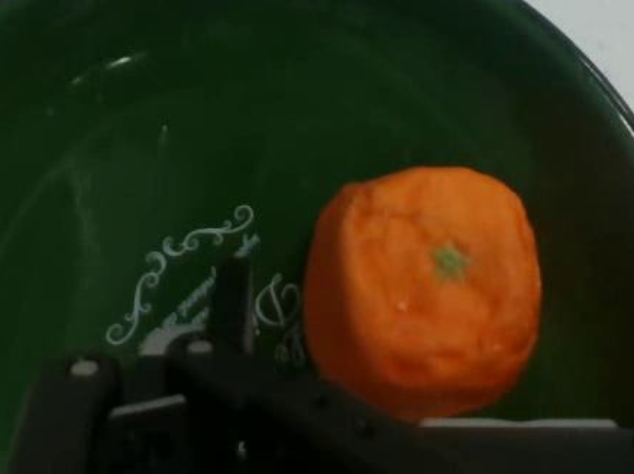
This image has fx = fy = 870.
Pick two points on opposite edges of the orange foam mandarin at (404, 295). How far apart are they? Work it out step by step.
Real size ≈ 5.8 cm
Edges: (305, 308), (540, 279)
Apparent size = sqrt((540 - 305)^2 + (308 - 279)^2) = 237 px
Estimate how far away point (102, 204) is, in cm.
24.7
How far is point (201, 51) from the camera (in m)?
0.257
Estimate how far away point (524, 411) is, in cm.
22.8
